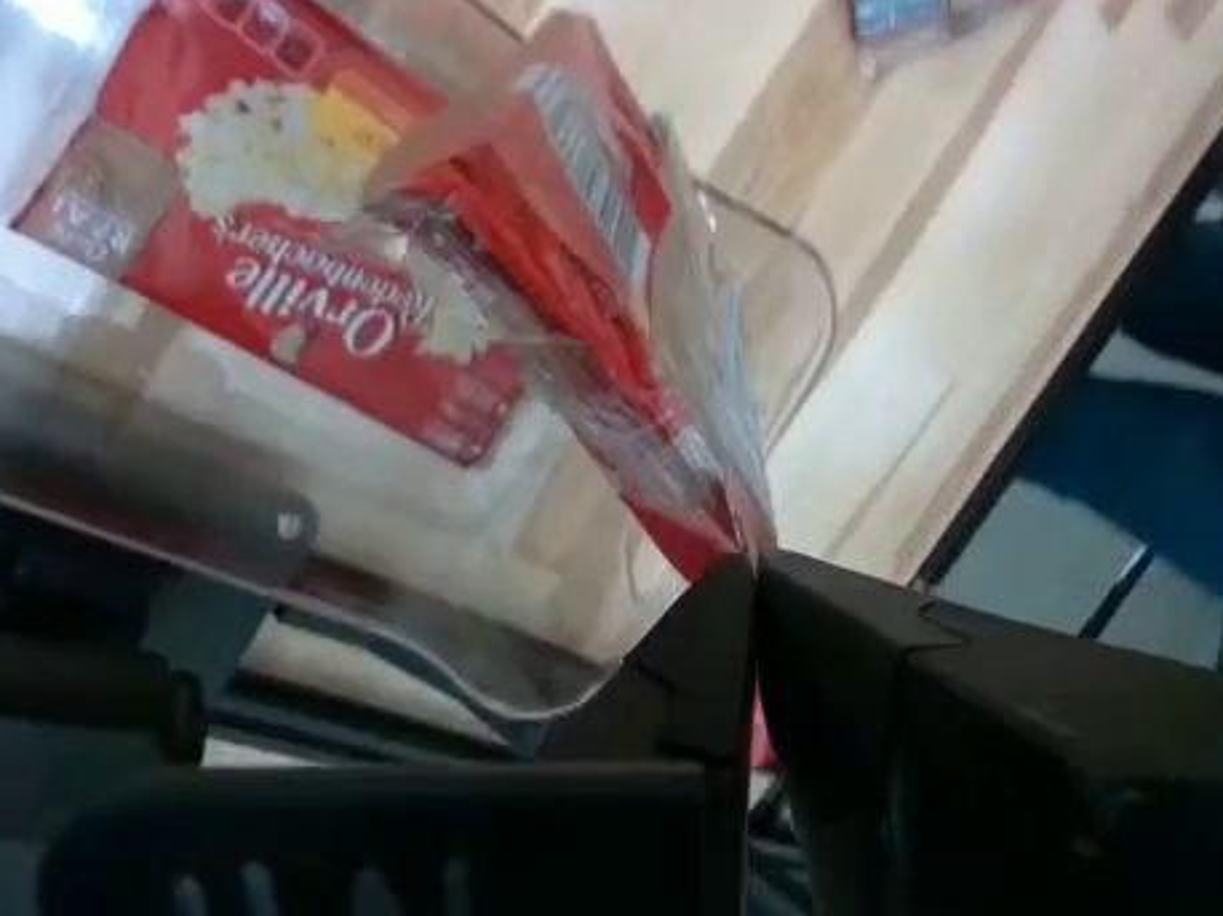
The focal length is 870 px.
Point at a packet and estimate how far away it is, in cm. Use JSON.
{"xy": [255, 110], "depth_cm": 26.7}
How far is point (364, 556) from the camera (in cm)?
33.3
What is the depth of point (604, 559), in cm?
38.2
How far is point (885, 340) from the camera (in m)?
0.408
